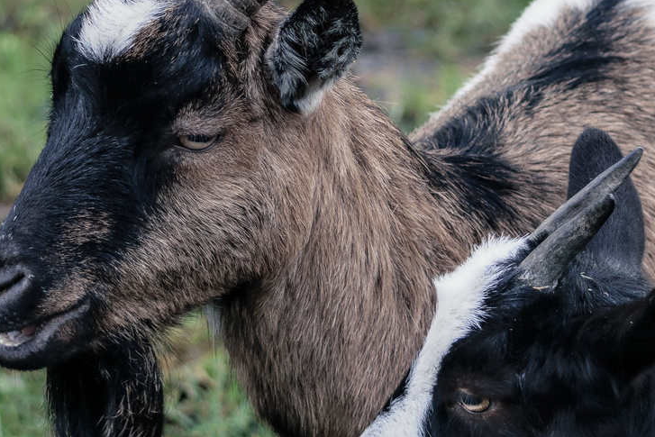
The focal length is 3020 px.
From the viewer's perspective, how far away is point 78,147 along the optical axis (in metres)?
5.41

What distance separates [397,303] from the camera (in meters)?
5.94

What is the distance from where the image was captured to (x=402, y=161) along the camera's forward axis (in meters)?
6.05

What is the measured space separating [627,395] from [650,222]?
141 centimetres

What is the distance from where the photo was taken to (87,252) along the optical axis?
17.5ft

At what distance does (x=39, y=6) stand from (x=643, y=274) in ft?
25.0

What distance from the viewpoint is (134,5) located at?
17.8 feet

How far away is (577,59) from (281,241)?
1.98m

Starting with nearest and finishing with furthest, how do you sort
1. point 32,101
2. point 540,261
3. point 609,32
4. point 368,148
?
point 540,261
point 368,148
point 609,32
point 32,101

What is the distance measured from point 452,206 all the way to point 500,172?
1.04ft

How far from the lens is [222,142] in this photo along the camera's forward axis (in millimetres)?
5475

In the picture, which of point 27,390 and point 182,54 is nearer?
point 182,54

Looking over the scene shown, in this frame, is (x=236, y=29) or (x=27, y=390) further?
(x=27, y=390)

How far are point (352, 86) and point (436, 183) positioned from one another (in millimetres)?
279

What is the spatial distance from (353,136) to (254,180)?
1.53 feet

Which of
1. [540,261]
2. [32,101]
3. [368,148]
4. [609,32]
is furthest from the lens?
[32,101]

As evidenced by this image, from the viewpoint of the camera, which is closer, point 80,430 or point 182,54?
point 182,54

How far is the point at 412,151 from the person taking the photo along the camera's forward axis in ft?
20.0

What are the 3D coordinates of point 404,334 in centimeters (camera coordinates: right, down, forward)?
(15, 23, 595)

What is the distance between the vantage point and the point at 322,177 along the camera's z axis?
5.76m

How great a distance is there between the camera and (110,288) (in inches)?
213

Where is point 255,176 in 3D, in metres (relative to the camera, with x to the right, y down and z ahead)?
(-0.13, -0.08, 5.54)

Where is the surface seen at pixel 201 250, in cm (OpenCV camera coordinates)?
(-23, 6, 547)
